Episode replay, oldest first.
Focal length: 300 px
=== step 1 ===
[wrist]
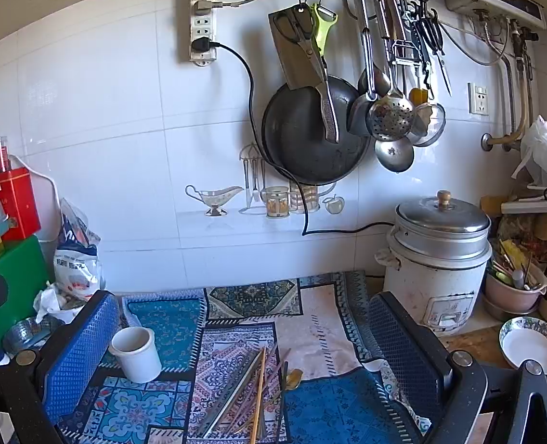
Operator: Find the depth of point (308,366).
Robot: 54.7 cm
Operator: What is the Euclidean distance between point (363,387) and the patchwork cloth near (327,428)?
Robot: 11.3 cm
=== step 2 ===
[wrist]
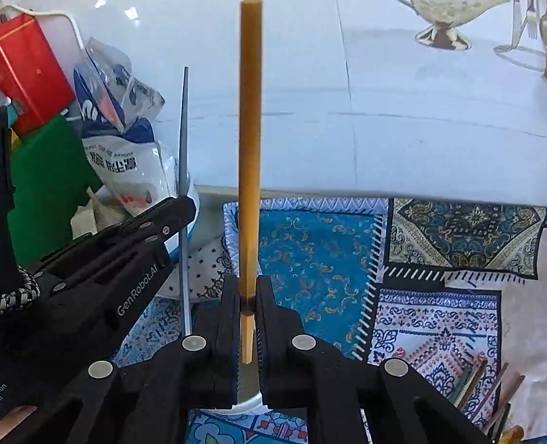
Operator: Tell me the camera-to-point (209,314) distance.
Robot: 9.4 cm
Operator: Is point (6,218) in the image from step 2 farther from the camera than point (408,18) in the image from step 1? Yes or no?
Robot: no
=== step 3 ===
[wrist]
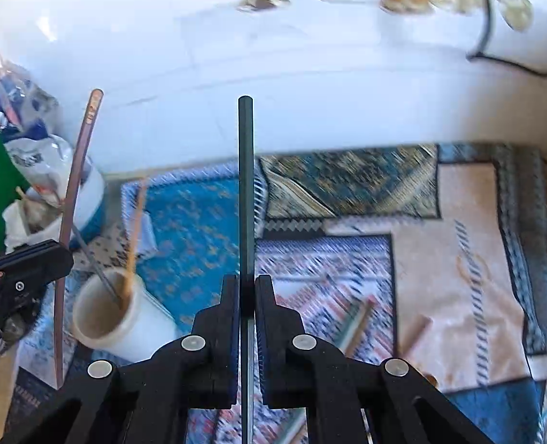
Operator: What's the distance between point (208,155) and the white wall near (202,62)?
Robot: 14.5 cm
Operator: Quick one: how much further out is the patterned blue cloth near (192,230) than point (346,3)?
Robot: 18.9 cm
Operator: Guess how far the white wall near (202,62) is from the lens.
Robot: 29.9 cm
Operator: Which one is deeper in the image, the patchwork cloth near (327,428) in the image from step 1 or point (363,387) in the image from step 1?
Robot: point (363,387) in the image from step 1
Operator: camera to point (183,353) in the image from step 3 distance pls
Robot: 7.3 cm
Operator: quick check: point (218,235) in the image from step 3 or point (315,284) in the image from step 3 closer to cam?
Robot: point (315,284) in the image from step 3
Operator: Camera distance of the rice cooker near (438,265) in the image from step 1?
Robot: 49.6 cm
